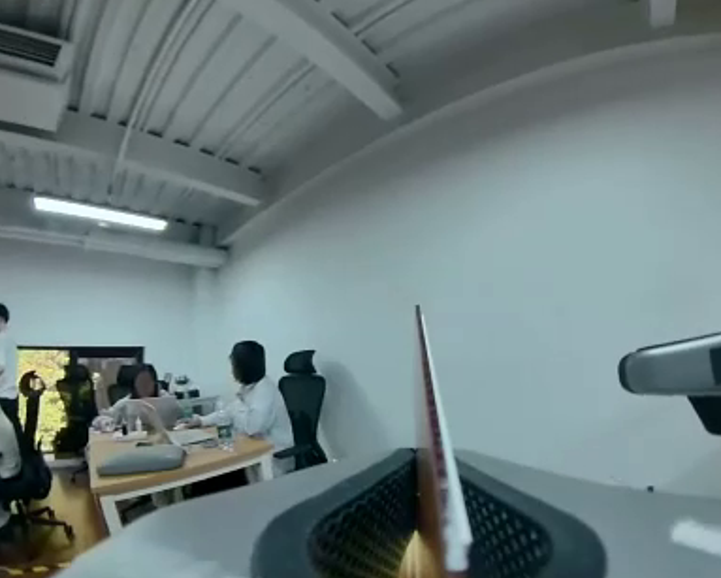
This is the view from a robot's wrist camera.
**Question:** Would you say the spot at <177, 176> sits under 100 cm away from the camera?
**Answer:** no

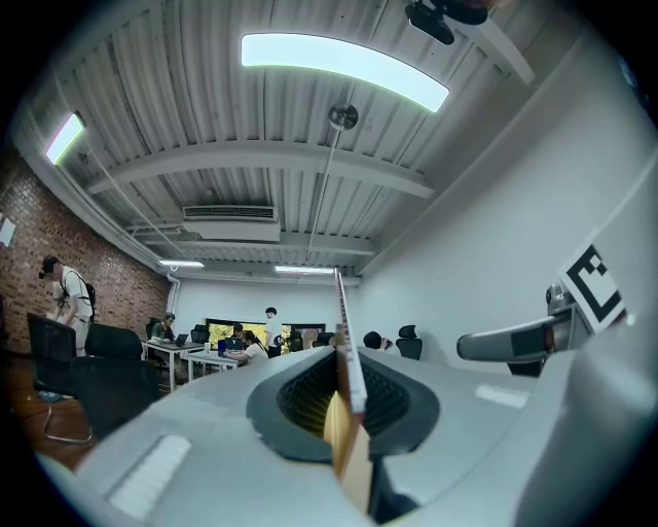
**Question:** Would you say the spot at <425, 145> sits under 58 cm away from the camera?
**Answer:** no

